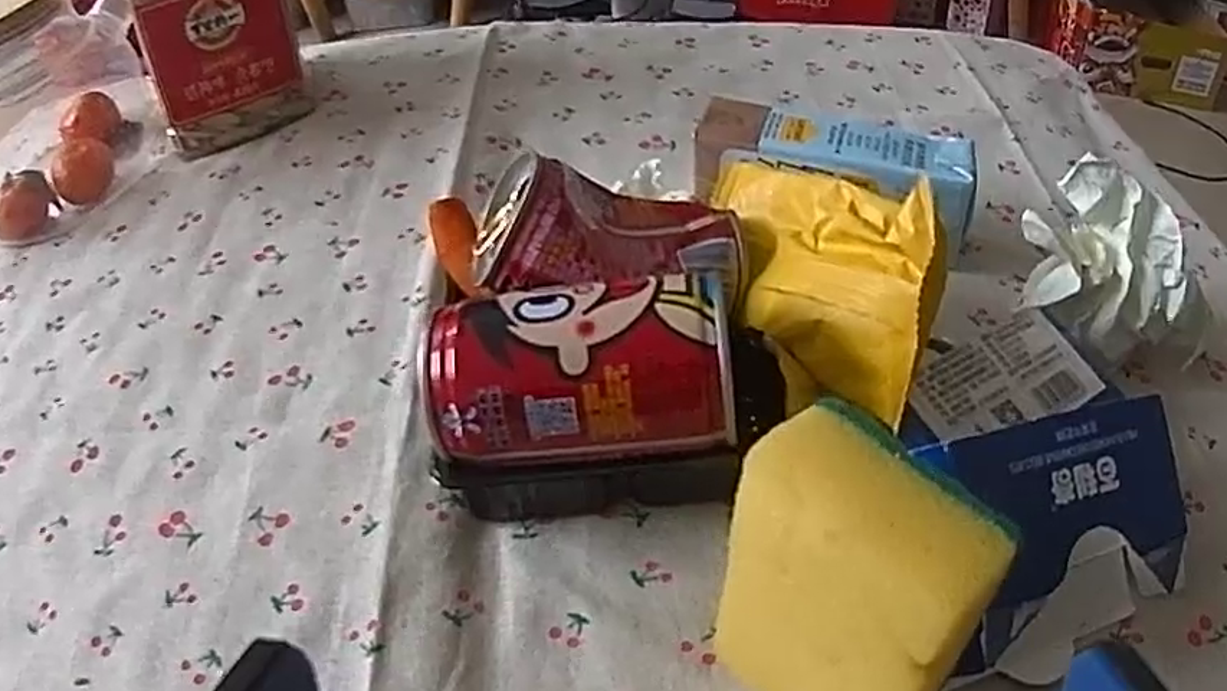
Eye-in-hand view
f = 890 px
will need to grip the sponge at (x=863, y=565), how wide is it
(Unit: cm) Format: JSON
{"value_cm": 6.0}

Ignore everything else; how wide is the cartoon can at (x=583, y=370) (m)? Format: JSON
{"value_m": 0.048}

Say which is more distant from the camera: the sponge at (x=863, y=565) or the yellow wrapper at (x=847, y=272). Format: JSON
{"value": "yellow wrapper"}

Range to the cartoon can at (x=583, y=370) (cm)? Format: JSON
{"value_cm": 23.4}

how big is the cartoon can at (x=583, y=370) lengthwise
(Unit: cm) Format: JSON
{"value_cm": 8.4}

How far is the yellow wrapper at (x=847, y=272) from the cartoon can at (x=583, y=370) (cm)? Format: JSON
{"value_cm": 8.7}

